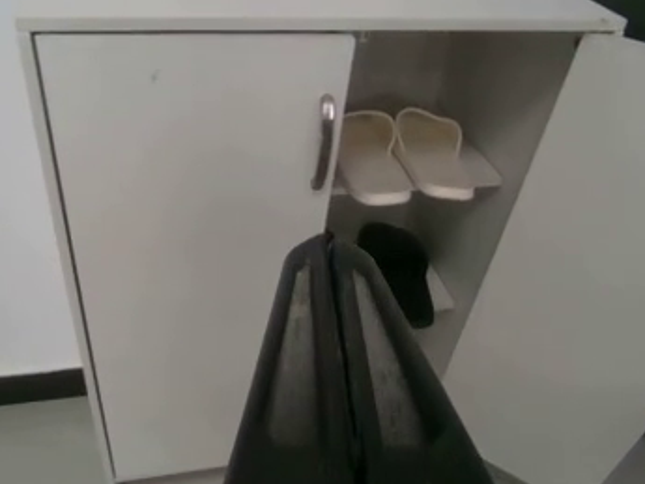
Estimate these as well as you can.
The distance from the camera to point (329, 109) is 50.2cm.
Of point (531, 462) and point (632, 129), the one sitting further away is point (531, 462).
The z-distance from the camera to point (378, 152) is 70.0cm.
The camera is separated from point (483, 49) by 75.9cm.
